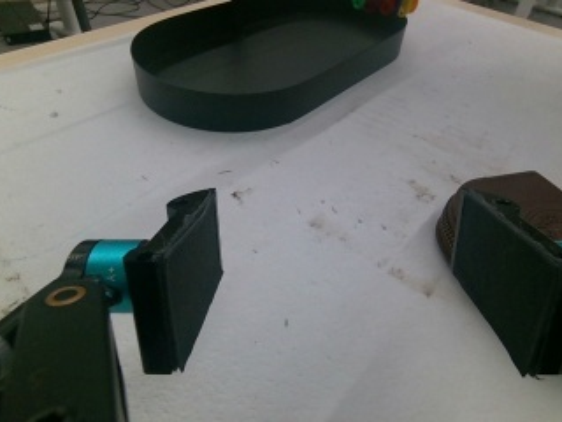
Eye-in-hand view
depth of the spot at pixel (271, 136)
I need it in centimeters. 27.4 cm
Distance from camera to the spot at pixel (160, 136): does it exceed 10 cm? Yes
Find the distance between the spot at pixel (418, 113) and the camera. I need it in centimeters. 31.0 cm
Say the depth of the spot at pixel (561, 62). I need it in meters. 0.409 m
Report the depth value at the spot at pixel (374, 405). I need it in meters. 0.149 m
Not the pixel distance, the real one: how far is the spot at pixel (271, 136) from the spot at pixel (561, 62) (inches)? 14.5 in
